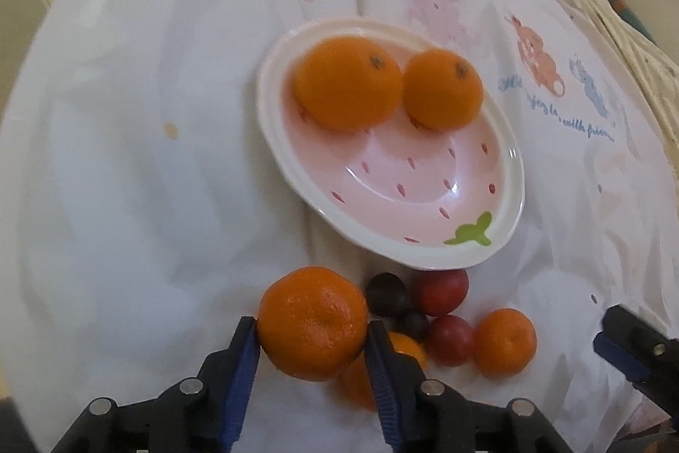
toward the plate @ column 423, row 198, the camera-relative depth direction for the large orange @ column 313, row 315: farther
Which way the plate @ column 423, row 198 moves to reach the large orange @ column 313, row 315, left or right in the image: left.
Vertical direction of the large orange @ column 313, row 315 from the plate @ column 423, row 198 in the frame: down
